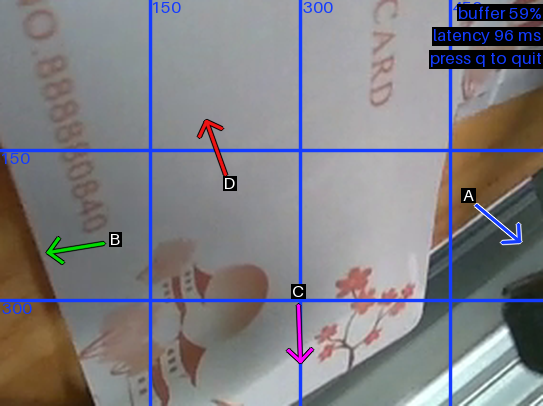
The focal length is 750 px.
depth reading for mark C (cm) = 11.3
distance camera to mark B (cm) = 7.4
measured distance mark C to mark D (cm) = 5.0
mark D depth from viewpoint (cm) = 7.6
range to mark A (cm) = 16.4
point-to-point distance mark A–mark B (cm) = 11.8
